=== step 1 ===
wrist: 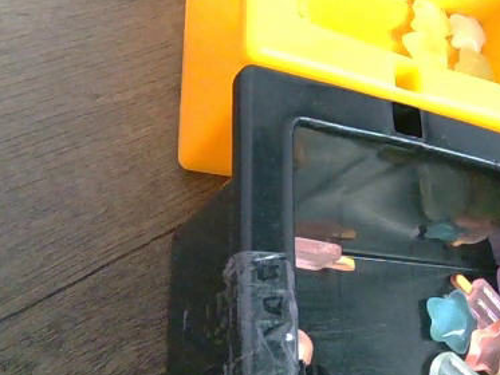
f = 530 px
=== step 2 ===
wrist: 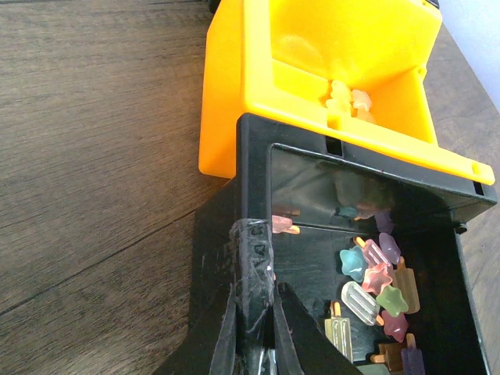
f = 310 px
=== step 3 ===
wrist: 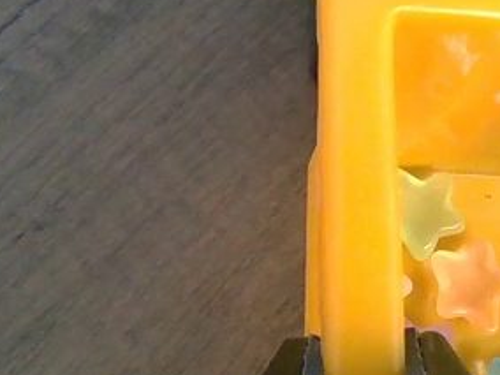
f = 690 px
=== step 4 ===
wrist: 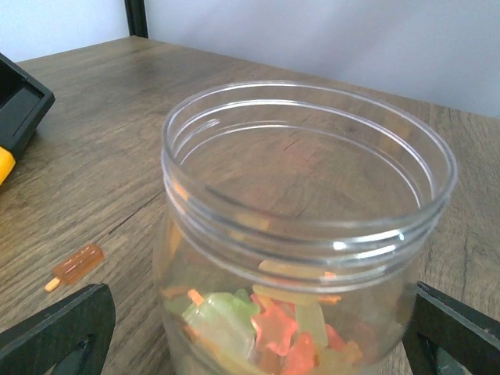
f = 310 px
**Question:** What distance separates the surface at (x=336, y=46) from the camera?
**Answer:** That's 0.507m.

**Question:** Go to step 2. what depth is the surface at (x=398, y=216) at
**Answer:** 0.170m, roughly.

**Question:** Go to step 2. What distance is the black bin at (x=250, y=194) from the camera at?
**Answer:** Maybe 0.086m.

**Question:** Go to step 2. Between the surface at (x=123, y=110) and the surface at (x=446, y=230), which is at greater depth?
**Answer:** I'd go with the surface at (x=446, y=230).

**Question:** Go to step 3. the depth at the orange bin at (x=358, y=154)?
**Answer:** Looks like 0.090m.

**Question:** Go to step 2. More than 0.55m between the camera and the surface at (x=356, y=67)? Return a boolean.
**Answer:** False

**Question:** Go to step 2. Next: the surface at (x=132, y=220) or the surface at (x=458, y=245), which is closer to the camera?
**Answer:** The surface at (x=132, y=220) is the nearer one.

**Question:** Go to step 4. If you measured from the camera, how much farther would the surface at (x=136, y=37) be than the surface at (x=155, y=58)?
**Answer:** It's 0.106m deeper.

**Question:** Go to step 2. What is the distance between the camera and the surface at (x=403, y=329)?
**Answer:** Around 0.190m.

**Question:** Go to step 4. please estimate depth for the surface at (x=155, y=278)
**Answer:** The surface at (x=155, y=278) sits about 0.181m away.

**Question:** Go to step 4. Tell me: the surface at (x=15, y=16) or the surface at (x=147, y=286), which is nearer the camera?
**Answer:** Going with the surface at (x=147, y=286).

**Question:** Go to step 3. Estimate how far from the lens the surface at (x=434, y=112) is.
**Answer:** It's roughly 0.126m from the lens.

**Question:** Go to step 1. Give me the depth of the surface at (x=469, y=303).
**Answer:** It's about 0.187m away.

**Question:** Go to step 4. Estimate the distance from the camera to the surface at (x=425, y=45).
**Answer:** Somewhere near 0.451m.

